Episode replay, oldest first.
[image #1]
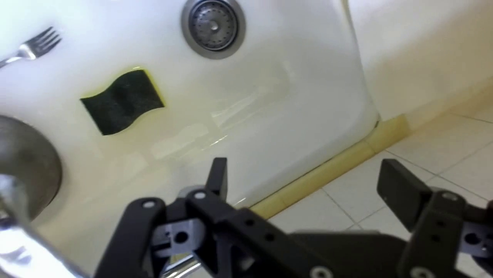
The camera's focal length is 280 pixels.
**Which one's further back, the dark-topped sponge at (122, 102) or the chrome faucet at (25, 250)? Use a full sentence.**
Between the chrome faucet at (25, 250) and the dark-topped sponge at (122, 102), the one that lies farther from the camera is the dark-topped sponge.

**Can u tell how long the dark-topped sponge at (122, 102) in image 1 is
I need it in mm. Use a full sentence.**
The overall length of the dark-topped sponge at (122, 102) in image 1 works out to 113 millimeters.

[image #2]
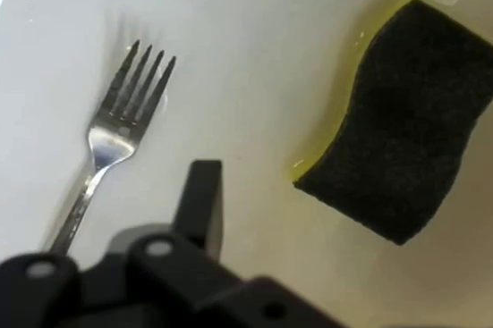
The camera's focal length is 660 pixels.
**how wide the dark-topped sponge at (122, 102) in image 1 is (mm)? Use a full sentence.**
To fit around the dark-topped sponge at (122, 102) in image 1, the fingers should spread 70 millimeters.

